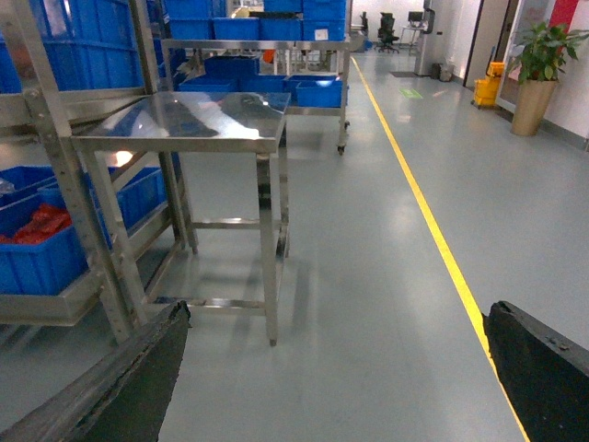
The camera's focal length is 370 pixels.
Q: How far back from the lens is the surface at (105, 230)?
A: About 1.20 m
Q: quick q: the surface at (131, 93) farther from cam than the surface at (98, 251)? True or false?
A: True
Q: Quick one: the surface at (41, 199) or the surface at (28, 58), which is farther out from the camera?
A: The surface at (41, 199)
